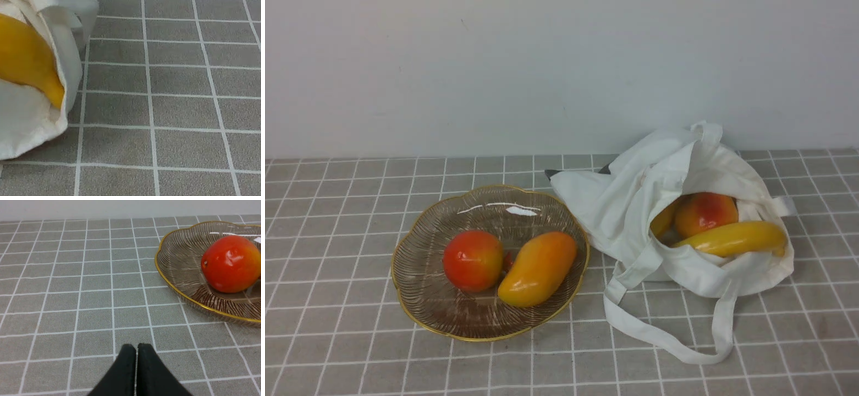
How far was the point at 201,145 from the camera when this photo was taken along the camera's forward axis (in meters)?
0.403

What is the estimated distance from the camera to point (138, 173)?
1.235ft

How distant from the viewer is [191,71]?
0.481 meters

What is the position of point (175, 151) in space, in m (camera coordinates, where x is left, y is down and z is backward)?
(-0.030, 0.036, -0.396)

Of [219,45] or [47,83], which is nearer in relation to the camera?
[47,83]

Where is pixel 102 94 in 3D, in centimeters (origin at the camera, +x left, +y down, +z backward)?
(2.1, -0.3, -44.7)

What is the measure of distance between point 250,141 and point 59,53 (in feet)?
0.480

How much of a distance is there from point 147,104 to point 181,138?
0.147ft

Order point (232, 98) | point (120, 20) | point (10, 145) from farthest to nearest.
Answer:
point (120, 20)
point (232, 98)
point (10, 145)

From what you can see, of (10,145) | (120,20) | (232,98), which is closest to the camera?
(10,145)

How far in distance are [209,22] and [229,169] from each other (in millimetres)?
205

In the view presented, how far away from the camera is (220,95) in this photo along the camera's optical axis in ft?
1.491

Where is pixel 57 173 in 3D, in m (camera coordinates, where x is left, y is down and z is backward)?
(0.047, 0.048, -0.372)

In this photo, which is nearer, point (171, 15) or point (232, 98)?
point (232, 98)

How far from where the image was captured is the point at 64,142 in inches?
15.63

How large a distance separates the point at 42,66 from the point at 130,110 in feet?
0.297

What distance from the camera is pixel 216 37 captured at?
530 mm

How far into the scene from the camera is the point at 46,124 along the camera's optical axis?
375mm

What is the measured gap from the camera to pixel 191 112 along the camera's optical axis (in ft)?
1.425

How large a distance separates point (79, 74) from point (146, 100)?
6.6 cm

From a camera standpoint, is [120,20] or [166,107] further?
[120,20]

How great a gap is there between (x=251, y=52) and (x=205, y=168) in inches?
6.40

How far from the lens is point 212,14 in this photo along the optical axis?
22.33 inches
